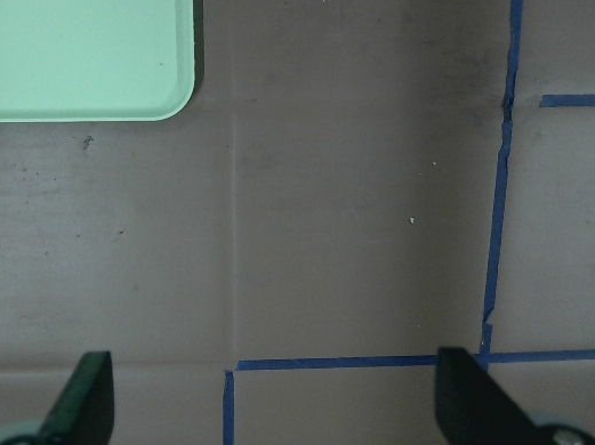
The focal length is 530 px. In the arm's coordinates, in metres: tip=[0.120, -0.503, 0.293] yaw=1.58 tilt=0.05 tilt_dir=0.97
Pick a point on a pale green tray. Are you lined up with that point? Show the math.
Pale green tray: at (15, 8)
Going straight down, the gripper lands at: (236, 196)
Error right in the image ~ -0.168 m
Error up in the image ~ 0.156 m
Image right, in the arm's axes = (cos(yaw), sin(yaw)) = (cos(1.58), sin(1.58)) = (-0.009, 1.000)
Image up, in the arm's axes = (-sin(yaw), cos(yaw)) = (-1.000, -0.009)
Move = error right * image right + error up * image up = -0.168 * (-0.009, 1.000) + 0.156 * (-1.000, -0.009) = (-0.154, -0.169) m
New position = tip + move = (0.120, -0.503) + (-0.154, -0.169) = (-0.034, -0.672) m
Distance to move = sqrt((-0.154)**2 + (-0.169)**2) = 0.229 m
Lined up (within 0.02 m)? 0.229 >= 0.02, so no
